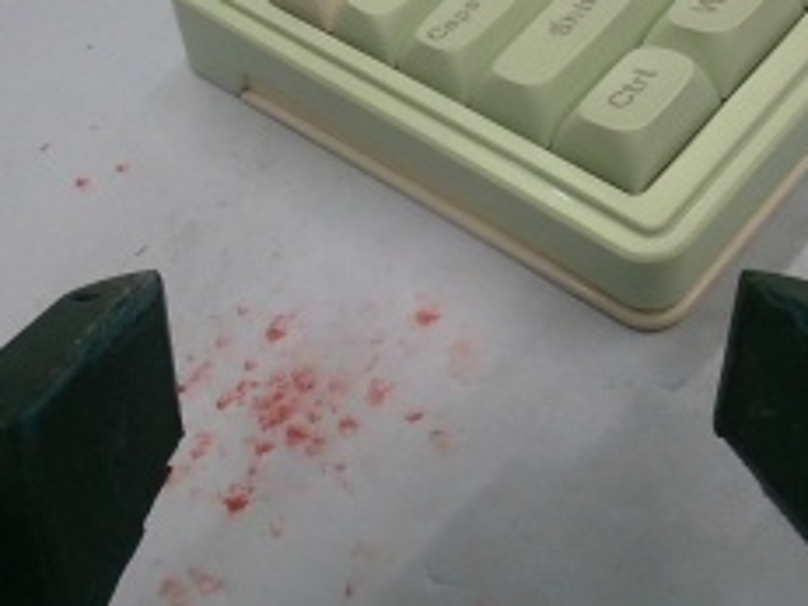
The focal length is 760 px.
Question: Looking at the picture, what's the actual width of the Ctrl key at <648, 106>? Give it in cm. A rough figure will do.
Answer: 2 cm

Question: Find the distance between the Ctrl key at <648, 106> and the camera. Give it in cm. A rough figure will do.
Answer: 12 cm

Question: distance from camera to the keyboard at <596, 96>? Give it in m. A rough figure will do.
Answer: 0.12 m

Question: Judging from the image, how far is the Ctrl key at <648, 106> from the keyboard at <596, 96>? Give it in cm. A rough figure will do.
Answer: 1 cm

